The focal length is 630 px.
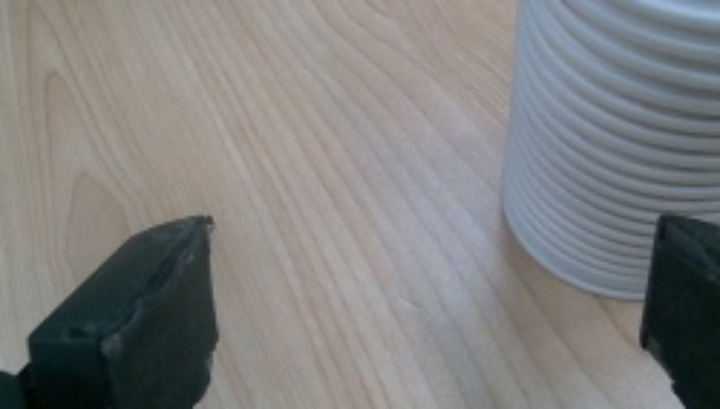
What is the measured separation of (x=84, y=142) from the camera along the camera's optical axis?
23.6 cm

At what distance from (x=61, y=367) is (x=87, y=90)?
21.0 cm

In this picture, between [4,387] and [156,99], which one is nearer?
[4,387]

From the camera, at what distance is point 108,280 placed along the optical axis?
78mm

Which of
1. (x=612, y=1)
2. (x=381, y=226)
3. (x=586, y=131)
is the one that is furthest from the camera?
(x=381, y=226)

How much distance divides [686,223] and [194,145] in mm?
176

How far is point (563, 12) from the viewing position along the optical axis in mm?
112

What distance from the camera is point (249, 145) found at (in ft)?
0.74

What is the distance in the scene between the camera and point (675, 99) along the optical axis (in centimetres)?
10.8

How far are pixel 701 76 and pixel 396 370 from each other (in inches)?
4.29

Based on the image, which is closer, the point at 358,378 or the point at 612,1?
the point at 612,1

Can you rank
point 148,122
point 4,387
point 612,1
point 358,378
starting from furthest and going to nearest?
point 148,122 > point 358,378 > point 612,1 > point 4,387

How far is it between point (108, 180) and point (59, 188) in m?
0.02

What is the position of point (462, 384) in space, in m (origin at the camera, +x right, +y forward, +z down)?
(0.028, 0.169, 0.049)

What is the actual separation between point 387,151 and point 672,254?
13.3cm

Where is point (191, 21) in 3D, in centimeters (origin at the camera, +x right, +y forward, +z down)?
(-7.0, 26.4, -7.6)

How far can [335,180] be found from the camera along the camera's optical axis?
0.692ft

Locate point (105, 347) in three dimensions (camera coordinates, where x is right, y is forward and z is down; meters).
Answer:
(-0.026, 0.065, 0.015)

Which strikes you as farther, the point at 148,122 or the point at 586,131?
the point at 148,122

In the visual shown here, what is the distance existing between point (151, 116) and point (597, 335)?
0.570 ft

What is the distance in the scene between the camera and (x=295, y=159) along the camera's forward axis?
0.22m

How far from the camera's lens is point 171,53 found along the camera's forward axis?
25.5 centimetres

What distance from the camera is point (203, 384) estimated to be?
9.3 centimetres
